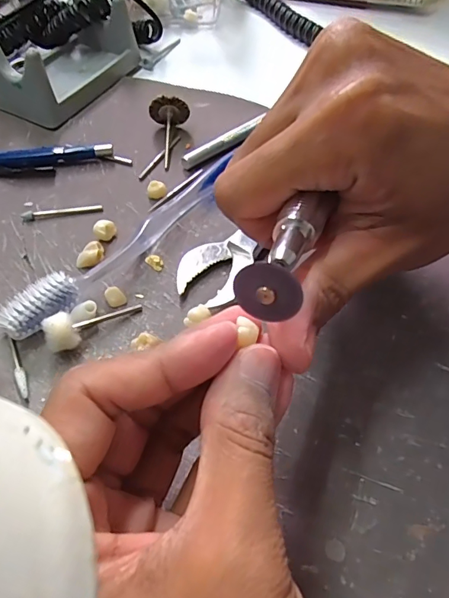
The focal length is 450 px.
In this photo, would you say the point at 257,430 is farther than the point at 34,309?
No

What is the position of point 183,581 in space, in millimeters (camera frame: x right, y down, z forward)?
(-8, 57, 88)

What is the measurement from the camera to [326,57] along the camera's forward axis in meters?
0.14

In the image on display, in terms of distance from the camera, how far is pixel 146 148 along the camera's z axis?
271mm

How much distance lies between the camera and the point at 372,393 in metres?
0.19

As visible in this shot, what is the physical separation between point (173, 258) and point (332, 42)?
0.381 ft

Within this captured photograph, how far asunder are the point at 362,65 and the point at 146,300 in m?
0.12

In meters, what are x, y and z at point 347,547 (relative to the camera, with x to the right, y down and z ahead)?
(0.041, 0.083, 0.152)

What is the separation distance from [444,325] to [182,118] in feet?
0.61

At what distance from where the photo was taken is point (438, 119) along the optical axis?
0.449ft

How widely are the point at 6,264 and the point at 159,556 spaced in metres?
0.17

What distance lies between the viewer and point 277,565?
0.09m

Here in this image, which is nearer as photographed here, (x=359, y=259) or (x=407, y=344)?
(x=359, y=259)

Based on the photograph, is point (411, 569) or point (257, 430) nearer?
point (257, 430)

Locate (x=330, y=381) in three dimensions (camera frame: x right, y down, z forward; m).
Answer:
(0.043, 0.034, 0.187)

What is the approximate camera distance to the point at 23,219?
23.0cm

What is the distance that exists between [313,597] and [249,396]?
77mm

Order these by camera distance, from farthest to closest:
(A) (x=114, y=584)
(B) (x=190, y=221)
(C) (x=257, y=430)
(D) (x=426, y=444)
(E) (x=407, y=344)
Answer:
(B) (x=190, y=221)
(E) (x=407, y=344)
(D) (x=426, y=444)
(C) (x=257, y=430)
(A) (x=114, y=584)

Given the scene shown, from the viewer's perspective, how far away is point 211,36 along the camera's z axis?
368 millimetres

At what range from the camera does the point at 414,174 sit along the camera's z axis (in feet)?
0.44

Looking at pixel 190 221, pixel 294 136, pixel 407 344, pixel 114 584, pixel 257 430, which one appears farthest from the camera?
pixel 190 221

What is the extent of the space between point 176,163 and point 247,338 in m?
0.17

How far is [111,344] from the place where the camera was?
19.2cm
